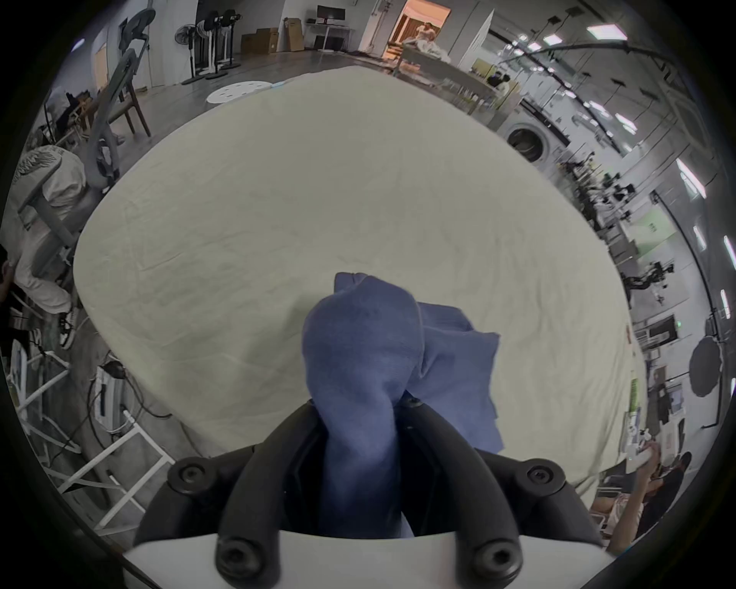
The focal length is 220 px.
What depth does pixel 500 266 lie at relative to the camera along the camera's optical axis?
11.56 inches

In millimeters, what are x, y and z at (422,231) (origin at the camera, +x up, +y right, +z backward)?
(82, 68, -265)

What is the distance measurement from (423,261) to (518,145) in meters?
2.128

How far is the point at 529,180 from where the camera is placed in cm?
53.9

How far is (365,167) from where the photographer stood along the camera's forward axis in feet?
0.923

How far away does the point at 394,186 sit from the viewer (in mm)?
282

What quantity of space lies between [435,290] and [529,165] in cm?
90.7

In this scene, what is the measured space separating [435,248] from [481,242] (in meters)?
0.099

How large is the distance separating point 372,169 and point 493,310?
26.1 centimetres

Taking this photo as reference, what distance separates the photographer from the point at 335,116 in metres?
0.324

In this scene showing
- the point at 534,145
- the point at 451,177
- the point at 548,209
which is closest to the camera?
the point at 451,177

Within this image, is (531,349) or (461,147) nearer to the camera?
(531,349)

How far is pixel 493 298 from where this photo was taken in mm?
265

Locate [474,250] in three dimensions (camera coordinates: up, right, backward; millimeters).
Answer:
(63, 152, -285)

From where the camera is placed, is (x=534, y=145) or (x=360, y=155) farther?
(x=534, y=145)

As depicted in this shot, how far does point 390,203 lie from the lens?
0.267m

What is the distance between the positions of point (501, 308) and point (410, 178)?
235mm

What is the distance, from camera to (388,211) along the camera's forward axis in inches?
10.21

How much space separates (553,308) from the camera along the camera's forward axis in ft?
1.030

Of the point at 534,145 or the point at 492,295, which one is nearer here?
the point at 492,295

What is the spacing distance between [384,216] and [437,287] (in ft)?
0.350

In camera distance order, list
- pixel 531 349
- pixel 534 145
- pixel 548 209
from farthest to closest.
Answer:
pixel 534 145
pixel 548 209
pixel 531 349

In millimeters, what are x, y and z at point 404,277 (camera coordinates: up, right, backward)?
(19, 39, -231)
